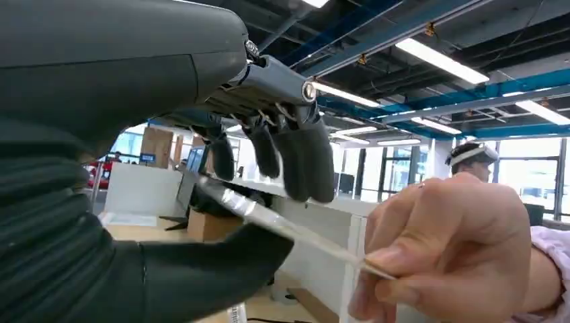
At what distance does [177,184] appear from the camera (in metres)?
1.382

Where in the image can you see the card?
(290, 229)
